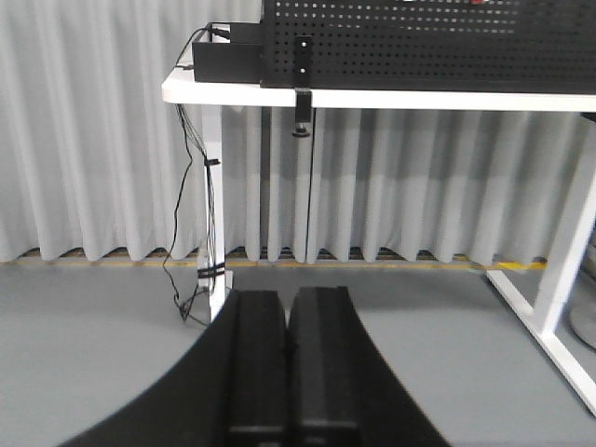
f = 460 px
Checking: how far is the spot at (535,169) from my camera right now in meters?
Roughly 1.73 m.
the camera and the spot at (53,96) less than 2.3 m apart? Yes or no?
yes
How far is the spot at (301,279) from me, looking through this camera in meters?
It's roughly 1.74 m from the lens.
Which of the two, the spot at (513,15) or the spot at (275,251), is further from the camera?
The spot at (275,251) lies farther out.
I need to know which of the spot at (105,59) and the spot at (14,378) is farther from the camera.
The farther one is the spot at (105,59).
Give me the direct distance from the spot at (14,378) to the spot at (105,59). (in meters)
roughly 0.97 m
